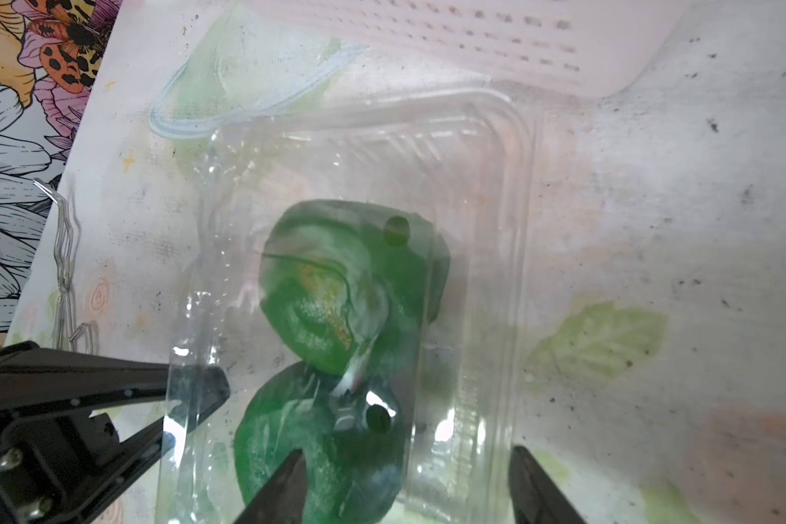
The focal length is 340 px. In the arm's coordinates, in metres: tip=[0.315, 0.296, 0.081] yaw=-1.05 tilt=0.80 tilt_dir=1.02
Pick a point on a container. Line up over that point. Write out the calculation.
Container: pixel (432, 155)
Spot straight below the gripper: (474, 417)
Gap right in the image ≈ -0.019 m
Gap up in the image ≈ 0.130 m
Image right, in the arm's axes = (cos(yaw), sin(yaw)) = (cos(-1.05), sin(-1.05)) = (0.498, -0.867)
Image up, in the arm's axes = (-sin(yaw), cos(yaw)) = (0.867, 0.498)
Move = gap right × image right + gap up × image up = -0.019 × (0.498, -0.867) + 0.130 × (0.867, 0.498) = (0.103, 0.081) m
Target = tip + move = (0.315, 0.296) + (0.103, 0.081) = (0.418, 0.377) m
Length of the move = √(0.103² + 0.081²) = 0.131 m
Lined up already (within 0.02 m)? 0.131 ≥ 0.02, so no
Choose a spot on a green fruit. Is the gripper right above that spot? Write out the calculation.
Green fruit: pixel (349, 431)
Spot straight below the gripper: (474, 417)
Gap right in the image ≈ -0.034 m
Gap up in the image ≈ 0.000 m
Image right, in the arm's axes = (cos(yaw), sin(yaw)) = (cos(-1.05), sin(-1.05)) = (0.498, -0.867)
Image up, in the arm's axes = (-sin(yaw), cos(yaw)) = (0.867, 0.498)
Move = gap right × image right + gap up × image up = -0.034 × (0.498, -0.867) + 0.000 × (0.867, 0.498) = (-0.017, 0.029) m
Target = tip + move = (0.315, 0.296) + (-0.017, 0.029) = (0.298, 0.325) m
Length of the move = √((-0.017)² + 0.029²) = 0.034 m
Lined up (within 0.02 m)? 0.034 ≥ 0.02, so no
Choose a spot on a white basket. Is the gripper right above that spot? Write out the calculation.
White basket: pixel (478, 18)
Spot straight below the gripper: (474, 417)
Gap right in the image ≈ 0.022 m
Gap up in the image ≈ 0.147 m
Image right, in the arm's axes = (cos(yaw), sin(yaw)) = (cos(-1.05), sin(-1.05)) = (0.498, -0.867)
Image up, in the arm's axes = (-sin(yaw), cos(yaw)) = (0.867, 0.498)
Move = gap right × image right + gap up × image up = 0.022 × (0.498, -0.867) + 0.147 × (0.867, 0.498) = (0.138, 0.054) m
Target = tip + move = (0.315, 0.296) + (0.138, 0.054) = (0.453, 0.350) m
Length of the move = √(0.138² + 0.054²) = 0.148 m
Lined up (within 0.02 m)? 0.148 ≥ 0.02, so no
